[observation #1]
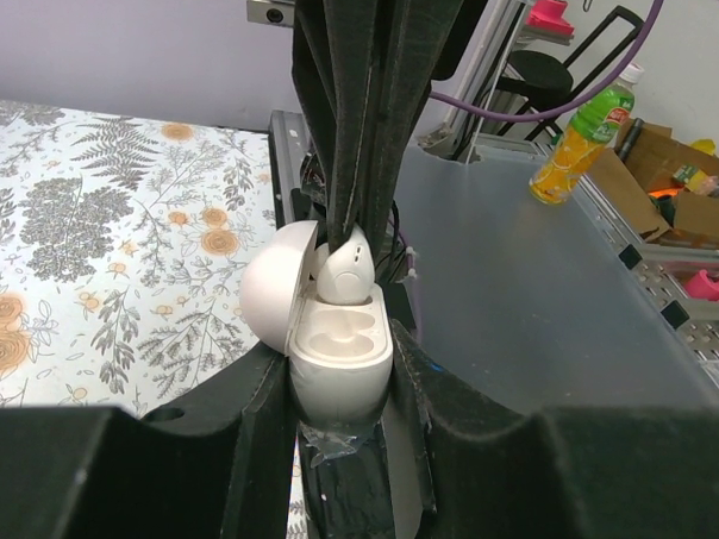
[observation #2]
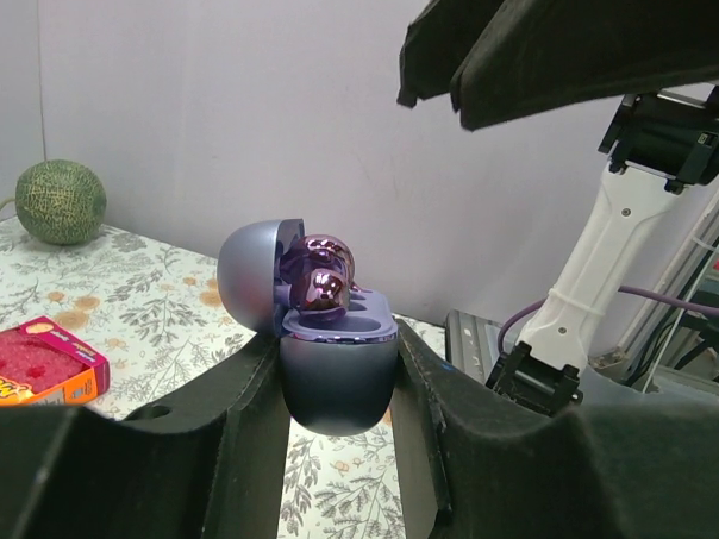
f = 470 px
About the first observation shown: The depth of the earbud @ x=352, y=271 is 5.1 inches.
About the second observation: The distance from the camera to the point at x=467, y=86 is 3.7 inches.
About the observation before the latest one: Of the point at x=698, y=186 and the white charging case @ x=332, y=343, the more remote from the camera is the point at x=698, y=186.
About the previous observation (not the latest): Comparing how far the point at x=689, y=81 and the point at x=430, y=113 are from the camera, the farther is the point at x=689, y=81.
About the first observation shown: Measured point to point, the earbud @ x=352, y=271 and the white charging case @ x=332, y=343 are 1.1 inches apart.
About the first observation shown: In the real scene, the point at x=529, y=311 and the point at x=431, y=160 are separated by 12.1 inches, point to point.
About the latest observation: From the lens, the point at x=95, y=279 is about 24.9 inches away.
